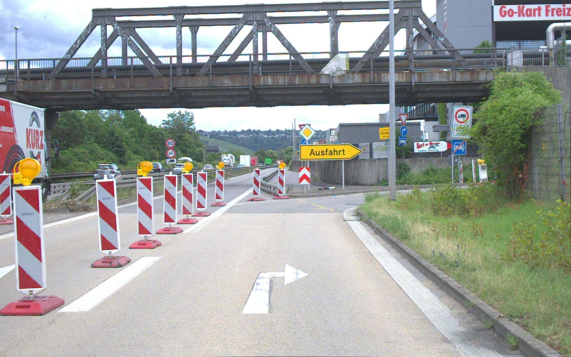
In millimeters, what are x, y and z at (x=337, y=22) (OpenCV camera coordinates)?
(3794, -10541, 71085)

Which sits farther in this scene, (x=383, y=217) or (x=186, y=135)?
(x=186, y=135)

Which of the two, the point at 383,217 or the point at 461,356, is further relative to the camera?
the point at 383,217

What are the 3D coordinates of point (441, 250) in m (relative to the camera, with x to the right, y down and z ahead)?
(2.40, 1.14, 15.51)

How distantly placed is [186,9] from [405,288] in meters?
55.7

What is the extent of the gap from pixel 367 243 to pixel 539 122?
26.4ft

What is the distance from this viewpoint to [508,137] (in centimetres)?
2736

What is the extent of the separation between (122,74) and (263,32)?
9429mm

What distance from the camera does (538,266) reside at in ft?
41.1

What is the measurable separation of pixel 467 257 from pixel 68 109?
2439 inches

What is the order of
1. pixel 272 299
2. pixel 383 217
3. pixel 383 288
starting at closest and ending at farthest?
pixel 272 299
pixel 383 288
pixel 383 217

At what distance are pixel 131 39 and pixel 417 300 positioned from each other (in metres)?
62.9

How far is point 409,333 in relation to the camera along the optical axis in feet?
30.3

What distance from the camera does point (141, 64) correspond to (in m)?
64.2

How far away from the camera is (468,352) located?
8.36 metres

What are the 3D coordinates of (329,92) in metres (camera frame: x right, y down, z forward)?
(2.98, -5.24, 65.55)

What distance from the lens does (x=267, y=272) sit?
47.2 ft

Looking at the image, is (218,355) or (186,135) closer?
(218,355)

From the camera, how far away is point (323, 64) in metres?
68.6

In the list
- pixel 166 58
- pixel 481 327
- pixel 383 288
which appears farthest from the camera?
pixel 166 58

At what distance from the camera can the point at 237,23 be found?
71.7 metres

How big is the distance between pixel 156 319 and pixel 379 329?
7.18ft

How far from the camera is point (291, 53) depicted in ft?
207
